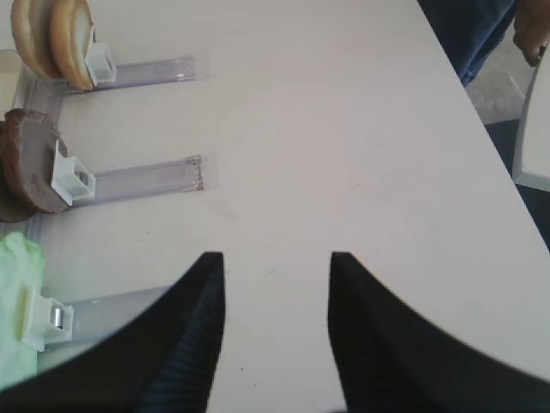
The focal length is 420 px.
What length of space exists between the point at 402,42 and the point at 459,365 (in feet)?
1.631

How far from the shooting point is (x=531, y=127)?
0.510 meters

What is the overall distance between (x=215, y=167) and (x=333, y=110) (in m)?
0.141

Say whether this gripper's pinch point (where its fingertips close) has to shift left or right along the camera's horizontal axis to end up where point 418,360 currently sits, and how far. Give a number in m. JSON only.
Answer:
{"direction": "right", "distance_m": 0.022}

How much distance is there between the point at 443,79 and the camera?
46.7 centimetres

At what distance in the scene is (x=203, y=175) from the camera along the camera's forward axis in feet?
1.335

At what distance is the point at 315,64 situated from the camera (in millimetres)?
486

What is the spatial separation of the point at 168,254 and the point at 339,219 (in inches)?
6.04

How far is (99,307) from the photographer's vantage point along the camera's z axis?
341 millimetres

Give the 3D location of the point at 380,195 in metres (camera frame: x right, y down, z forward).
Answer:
(0.096, 0.002, 0.391)

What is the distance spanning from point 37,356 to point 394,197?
31.8cm

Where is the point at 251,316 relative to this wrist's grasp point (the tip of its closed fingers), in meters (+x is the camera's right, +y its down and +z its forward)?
(-0.021, 0.065, 0.217)

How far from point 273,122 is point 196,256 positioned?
6.48 inches

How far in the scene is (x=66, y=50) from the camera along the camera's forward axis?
39.9 cm

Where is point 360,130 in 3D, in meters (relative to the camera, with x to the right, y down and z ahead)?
(0.086, -0.065, 0.432)

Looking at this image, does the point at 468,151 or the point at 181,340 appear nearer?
the point at 181,340

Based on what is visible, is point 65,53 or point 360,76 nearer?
point 65,53

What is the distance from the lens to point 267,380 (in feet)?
1.021

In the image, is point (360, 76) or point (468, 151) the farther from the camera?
point (360, 76)

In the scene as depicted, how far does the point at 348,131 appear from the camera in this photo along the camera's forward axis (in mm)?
432

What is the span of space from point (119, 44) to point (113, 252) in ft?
0.903

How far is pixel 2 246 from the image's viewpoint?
28.4 cm

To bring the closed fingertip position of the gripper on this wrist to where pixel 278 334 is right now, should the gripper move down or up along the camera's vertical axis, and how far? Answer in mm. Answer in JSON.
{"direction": "down", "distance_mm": 77}

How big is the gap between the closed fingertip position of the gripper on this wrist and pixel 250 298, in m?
0.231

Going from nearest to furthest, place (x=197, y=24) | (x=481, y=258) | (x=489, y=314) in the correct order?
(x=489, y=314) < (x=481, y=258) < (x=197, y=24)

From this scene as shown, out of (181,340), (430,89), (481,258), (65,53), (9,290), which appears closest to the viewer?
(181,340)

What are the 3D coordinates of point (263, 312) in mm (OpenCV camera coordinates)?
(-11, 96, 337)
